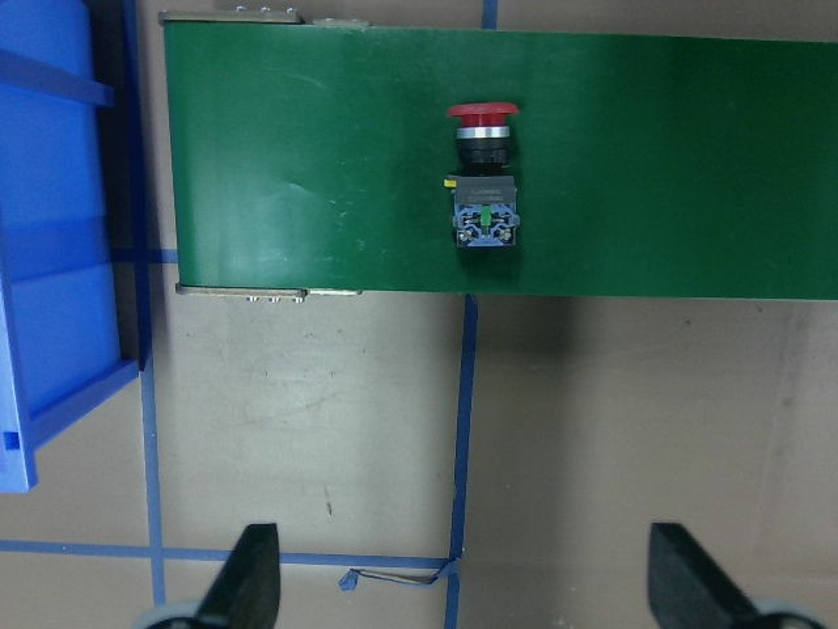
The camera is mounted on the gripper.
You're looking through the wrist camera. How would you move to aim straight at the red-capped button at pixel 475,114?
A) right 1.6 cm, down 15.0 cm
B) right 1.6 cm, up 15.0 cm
B
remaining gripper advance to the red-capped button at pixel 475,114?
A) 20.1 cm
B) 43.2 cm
A
